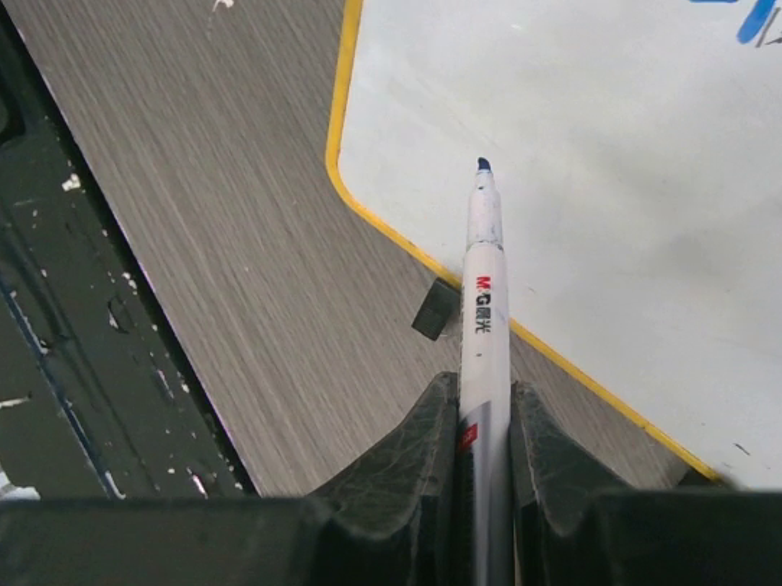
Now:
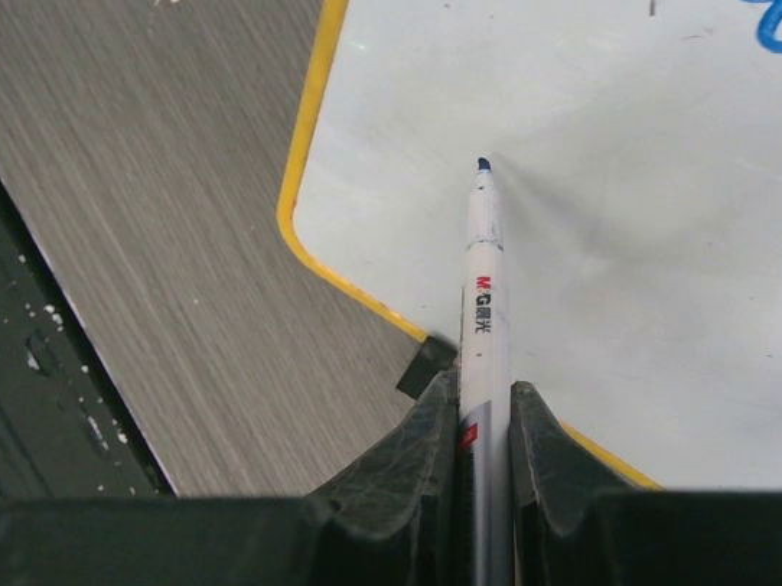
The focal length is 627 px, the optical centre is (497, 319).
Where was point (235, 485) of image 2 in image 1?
[280, 432]
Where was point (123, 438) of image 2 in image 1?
[186, 388]
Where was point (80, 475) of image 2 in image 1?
[150, 420]
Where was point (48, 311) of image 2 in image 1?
[125, 277]
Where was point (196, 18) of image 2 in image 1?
[247, 19]
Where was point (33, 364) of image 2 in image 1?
[114, 323]
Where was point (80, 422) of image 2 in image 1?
[151, 373]
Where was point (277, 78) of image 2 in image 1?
[316, 69]
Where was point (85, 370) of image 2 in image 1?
[155, 328]
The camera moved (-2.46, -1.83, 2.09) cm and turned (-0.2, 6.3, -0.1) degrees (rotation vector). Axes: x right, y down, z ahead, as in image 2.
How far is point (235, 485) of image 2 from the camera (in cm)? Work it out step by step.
In image 1: (280, 432)
Lens distortion: small
With the camera's turn undone = (280, 432) rotated by (0.2, -6.3, 0.1) degrees = (199, 434)
Disparity in y = 434 - 485 = -51 px
Pixels from centre = 434 - 319 = 115 px
Depth = (focal length * move down - pixels from centre * move ahead) / disparity = (627 * (-1.83) - 115 * 2.09) / (-51) = (-1147.41 - 240.35) / (-51) = -1387.76 / (-51) = 27.2 cm
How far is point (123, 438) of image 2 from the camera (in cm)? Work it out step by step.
In image 1: (186, 388)
Lens distortion: small
With the camera's turn undone = (186, 388) rotated by (0.2, -6.3, 0.1) degrees = (95, 390)
Disparity in y = 390 - 438 = -48 px
Pixels from centre = 390 - 319 = 71 px
Depth = (focal length * move down - pixels from centre * move ahead) / disparity = (627 * (-1.83) - 71 * 2.09) / (-48) = (-1147.41 - 148.39) / (-48) = -1295.8 / (-48) = 27.0 cm
